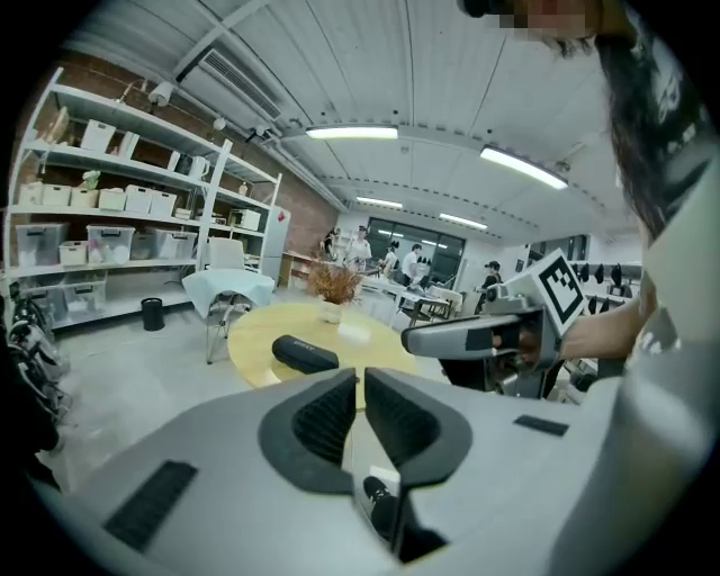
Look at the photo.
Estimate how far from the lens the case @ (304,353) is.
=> 0.33 meters
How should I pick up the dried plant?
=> Grip it gently by its pot, keeping clear of the brittle stems.
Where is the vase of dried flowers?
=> On the round table
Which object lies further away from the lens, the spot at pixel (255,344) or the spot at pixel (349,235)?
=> the spot at pixel (349,235)
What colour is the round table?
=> The round table is yellow.
